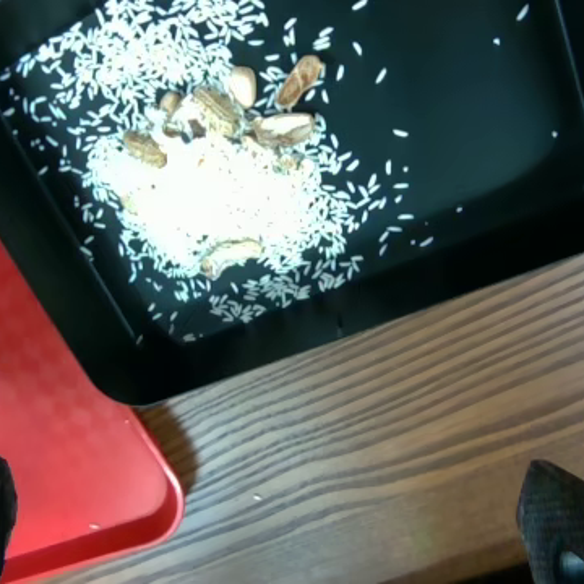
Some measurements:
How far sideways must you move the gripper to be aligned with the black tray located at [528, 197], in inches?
4.7in to the right
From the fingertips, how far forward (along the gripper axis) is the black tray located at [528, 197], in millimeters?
Approximately 167mm
